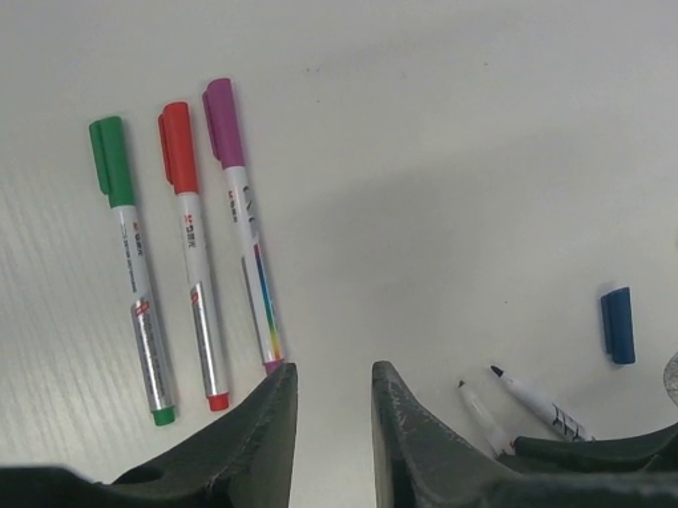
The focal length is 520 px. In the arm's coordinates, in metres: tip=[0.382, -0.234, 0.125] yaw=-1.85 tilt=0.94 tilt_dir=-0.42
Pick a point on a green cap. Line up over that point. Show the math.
Green cap: at (109, 160)
Where the gripper would land: (299, 357)
Offset right in the picture ≈ -0.087 m
Offset up in the picture ≈ 0.087 m
Picture right, in the arm's axes = (cos(yaw), sin(yaw)) = (cos(-1.85), sin(-1.85)) = (-0.276, -0.961)
Picture up, in the arm's axes = (-sin(yaw), cos(yaw)) = (0.961, -0.276)
Move = offset right * picture right + offset up * picture up = -0.087 * (-0.276, -0.961) + 0.087 * (0.961, -0.276) = (0.108, 0.060) m
Target = tip + move = (0.382, -0.234) + (0.108, 0.060) = (0.490, -0.174) m
Length of the move = sqrt(0.108^2 + 0.060^2) = 0.124 m
Lined up already (within 0.02 m)? 0.124 >= 0.02, so no
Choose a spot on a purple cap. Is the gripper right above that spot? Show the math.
Purple cap: at (222, 121)
Where the gripper would land: (299, 357)
Offset right in the picture ≈ -0.040 m
Offset up in the picture ≈ 0.109 m
Picture right, in the arm's axes = (cos(yaw), sin(yaw)) = (cos(-1.85), sin(-1.85)) = (-0.276, -0.961)
Picture up, in the arm's axes = (-sin(yaw), cos(yaw)) = (0.961, -0.276)
Move = offset right * picture right + offset up * picture up = -0.040 * (-0.276, -0.961) + 0.109 * (0.961, -0.276) = (0.116, 0.008) m
Target = tip + move = (0.382, -0.234) + (0.116, 0.008) = (0.498, -0.226) m
Length of the move = sqrt(0.116^2 + 0.008^2) = 0.116 m
Lined up (within 0.02 m)? 0.116 >= 0.02, so no
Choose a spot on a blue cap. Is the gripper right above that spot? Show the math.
Blue cap: at (617, 325)
Where the gripper would land: (299, 357)
Offset right in the picture ≈ 0.171 m
Offset up in the picture ≈ 0.017 m
Picture right, in the arm's axes = (cos(yaw), sin(yaw)) = (cos(-1.85), sin(-1.85)) = (-0.276, -0.961)
Picture up, in the arm's axes = (-sin(yaw), cos(yaw)) = (0.961, -0.276)
Move = offset right * picture right + offset up * picture up = 0.171 * (-0.276, -0.961) + 0.017 * (0.961, -0.276) = (-0.031, -0.169) m
Target = tip + move = (0.382, -0.234) + (-0.031, -0.169) = (0.351, -0.403) m
Length of the move = sqrt((-0.031)^2 + (-0.169)^2) = 0.172 m
Lined up (within 0.02 m)? 0.172 >= 0.02, so no
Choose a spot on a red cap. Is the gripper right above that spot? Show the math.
Red cap: at (178, 146)
Where the gripper would land: (299, 357)
Offset right in the picture ≈ -0.059 m
Offset up in the picture ≈ 0.096 m
Picture right, in the arm's axes = (cos(yaw), sin(yaw)) = (cos(-1.85), sin(-1.85)) = (-0.276, -0.961)
Picture up, in the arm's axes = (-sin(yaw), cos(yaw)) = (0.961, -0.276)
Move = offset right * picture right + offset up * picture up = -0.059 * (-0.276, -0.961) + 0.096 * (0.961, -0.276) = (0.109, 0.030) m
Target = tip + move = (0.382, -0.234) + (0.109, 0.030) = (0.491, -0.204) m
Length of the move = sqrt(0.109^2 + 0.030^2) = 0.113 m
Lined up (within 0.02 m)? 0.113 >= 0.02, so no
